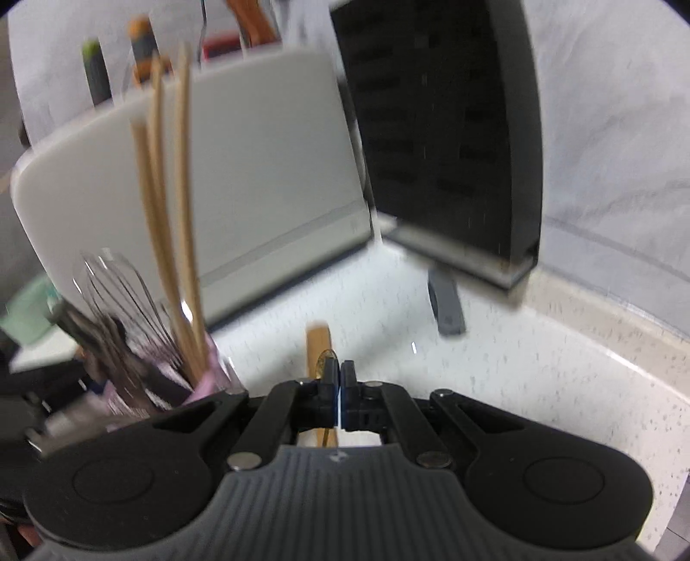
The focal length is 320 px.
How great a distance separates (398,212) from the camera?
304 millimetres

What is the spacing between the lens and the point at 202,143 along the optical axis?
0.267m

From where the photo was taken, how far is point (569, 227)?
0.205 metres

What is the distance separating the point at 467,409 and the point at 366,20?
0.901 feet

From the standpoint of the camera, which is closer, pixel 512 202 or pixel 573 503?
pixel 573 503

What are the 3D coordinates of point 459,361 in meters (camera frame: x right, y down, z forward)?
(0.098, 0.057, 0.248)

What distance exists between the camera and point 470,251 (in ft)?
0.959

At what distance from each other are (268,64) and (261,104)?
4.6 cm

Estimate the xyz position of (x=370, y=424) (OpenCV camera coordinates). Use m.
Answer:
(0.009, 0.041, 0.092)

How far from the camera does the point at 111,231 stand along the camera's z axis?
25.2cm

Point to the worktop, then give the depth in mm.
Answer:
[538, 367], 218 mm

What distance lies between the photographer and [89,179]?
21.7 cm

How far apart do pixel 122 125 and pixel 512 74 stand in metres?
0.313

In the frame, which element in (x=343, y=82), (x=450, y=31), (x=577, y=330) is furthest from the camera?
(x=343, y=82)

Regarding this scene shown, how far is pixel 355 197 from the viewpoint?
1.287ft

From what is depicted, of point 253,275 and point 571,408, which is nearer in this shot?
point 571,408

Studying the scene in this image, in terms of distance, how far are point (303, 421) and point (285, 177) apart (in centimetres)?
29.3

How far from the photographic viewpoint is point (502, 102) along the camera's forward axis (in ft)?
0.505
